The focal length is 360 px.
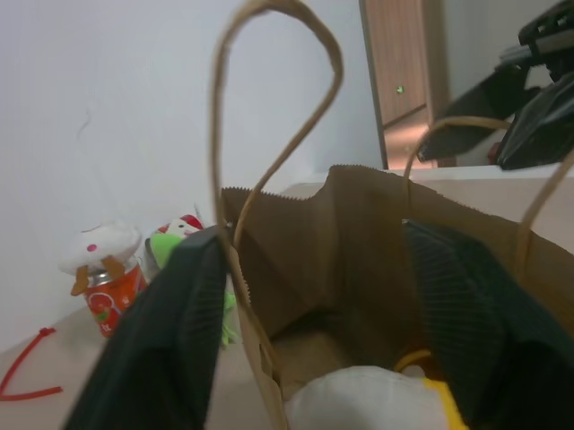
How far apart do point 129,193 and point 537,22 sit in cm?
56.8

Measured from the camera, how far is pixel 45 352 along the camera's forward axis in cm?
43.2

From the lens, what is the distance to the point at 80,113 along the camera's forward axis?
1.754ft

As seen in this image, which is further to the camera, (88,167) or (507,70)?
(88,167)

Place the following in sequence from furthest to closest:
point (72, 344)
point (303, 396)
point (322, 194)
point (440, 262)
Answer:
point (72, 344) → point (322, 194) → point (303, 396) → point (440, 262)

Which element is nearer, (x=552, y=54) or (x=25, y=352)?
(x=552, y=54)

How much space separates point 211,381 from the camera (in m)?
0.079

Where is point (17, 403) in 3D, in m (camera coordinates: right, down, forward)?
(-0.274, 0.193, 0.355)

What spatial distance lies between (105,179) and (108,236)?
7.70 inches

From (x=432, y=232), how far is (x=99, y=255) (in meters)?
0.388

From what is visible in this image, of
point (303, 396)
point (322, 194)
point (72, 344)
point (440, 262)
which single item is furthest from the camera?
point (72, 344)

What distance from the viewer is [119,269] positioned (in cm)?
39.7

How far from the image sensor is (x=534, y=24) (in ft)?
0.583

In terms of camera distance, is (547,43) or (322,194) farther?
(322,194)

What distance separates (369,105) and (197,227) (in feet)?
2.925

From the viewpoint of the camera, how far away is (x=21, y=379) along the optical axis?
15.49 inches

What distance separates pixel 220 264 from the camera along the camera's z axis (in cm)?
8.7

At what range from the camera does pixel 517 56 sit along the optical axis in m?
0.187

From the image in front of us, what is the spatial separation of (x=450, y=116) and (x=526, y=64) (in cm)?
4.4

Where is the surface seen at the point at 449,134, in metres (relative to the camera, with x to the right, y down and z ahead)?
(0.098, -0.048, 0.213)

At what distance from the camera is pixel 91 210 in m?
0.539

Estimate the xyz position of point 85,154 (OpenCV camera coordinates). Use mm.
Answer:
(-308, -91, 537)
